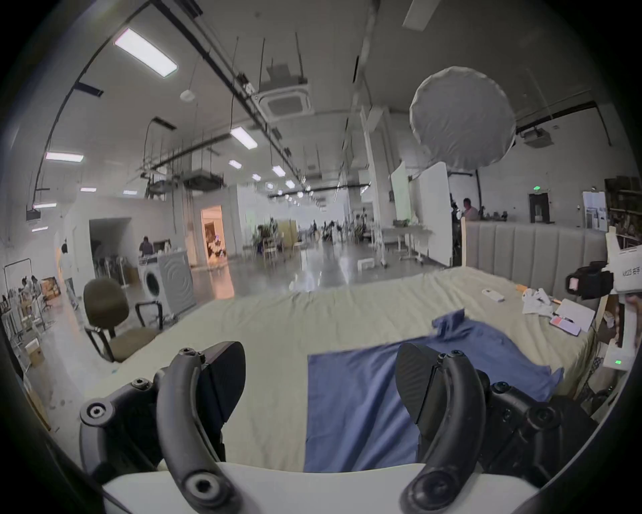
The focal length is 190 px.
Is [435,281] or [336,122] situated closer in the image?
[435,281]

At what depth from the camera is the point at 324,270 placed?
159.64 inches

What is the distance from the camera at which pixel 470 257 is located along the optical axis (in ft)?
3.793

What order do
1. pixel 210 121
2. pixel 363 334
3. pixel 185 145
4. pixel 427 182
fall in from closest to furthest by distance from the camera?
pixel 363 334
pixel 427 182
pixel 210 121
pixel 185 145

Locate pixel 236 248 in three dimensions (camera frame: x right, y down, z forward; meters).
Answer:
(-3.333, -0.378, 6.981)

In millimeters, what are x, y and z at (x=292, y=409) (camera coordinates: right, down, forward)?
(-70, 364, 360)

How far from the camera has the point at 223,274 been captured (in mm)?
4791

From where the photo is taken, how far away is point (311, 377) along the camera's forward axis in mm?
471

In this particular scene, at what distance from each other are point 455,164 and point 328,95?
571.7 cm

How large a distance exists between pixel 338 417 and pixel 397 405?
0.135m

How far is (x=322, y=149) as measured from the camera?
25.490 ft

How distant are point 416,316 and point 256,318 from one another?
754mm

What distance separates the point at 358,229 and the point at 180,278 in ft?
21.772

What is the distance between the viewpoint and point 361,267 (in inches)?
142.13

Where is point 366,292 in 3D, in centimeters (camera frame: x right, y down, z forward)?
(26.6, 20.7, 108.9)

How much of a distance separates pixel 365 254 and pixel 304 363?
495.7 centimetres

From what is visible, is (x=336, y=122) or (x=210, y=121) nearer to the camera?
(x=210, y=121)

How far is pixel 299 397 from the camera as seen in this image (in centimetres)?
39.9

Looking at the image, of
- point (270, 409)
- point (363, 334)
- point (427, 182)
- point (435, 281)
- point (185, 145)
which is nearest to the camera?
point (270, 409)

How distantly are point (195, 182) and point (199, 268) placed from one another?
3.230 m

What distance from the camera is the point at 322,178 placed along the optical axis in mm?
7982

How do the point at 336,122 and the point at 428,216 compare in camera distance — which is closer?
the point at 428,216

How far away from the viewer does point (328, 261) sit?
4.946 m
